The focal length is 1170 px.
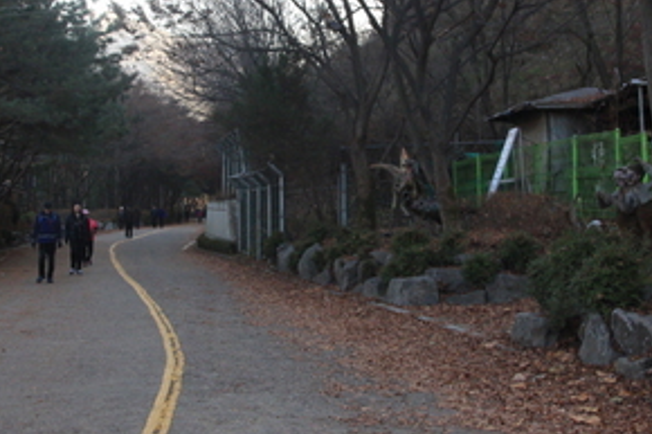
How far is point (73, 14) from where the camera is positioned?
38405mm

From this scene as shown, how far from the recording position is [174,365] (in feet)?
41.5

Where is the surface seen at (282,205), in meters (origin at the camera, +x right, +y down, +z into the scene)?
(-1.26, -0.33, 33.50)

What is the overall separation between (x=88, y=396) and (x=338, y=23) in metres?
15.2

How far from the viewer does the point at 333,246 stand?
2465 cm

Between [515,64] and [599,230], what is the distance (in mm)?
26781

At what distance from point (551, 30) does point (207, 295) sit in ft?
48.5

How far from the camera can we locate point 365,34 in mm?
33964

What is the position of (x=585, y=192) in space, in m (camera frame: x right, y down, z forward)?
(4.20, -0.41, 19.06)

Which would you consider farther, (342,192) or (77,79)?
(77,79)

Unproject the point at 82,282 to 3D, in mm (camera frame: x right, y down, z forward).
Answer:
(-5710, 1519, 27367)

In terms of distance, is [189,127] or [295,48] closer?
[295,48]

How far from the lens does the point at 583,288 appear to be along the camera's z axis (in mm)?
11577

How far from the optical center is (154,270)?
104 feet

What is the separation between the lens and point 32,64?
34.9m

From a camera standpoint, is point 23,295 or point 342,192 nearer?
point 23,295

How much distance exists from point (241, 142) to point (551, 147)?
16.6 m

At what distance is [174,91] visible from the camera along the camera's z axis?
159 ft

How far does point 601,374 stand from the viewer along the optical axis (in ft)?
36.1

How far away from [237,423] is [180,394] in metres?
1.46

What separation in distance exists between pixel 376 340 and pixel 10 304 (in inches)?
357

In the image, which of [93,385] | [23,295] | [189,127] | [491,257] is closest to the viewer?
[93,385]

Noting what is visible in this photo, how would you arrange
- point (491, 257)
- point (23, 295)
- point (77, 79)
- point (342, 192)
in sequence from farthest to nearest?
point (77, 79)
point (342, 192)
point (23, 295)
point (491, 257)
